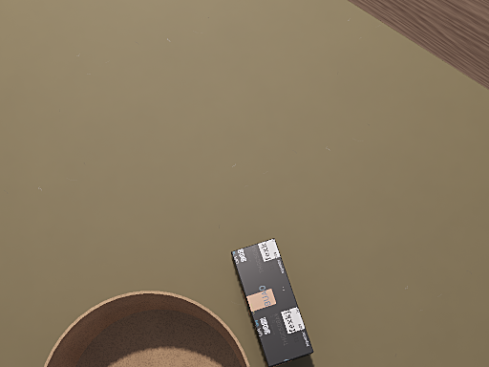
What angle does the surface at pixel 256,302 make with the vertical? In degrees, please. 90
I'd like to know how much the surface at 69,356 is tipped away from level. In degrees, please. 88
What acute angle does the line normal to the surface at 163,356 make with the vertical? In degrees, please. 0
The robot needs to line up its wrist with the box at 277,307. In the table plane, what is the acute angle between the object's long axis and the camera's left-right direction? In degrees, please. 72
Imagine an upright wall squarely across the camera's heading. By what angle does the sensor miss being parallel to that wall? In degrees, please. 73
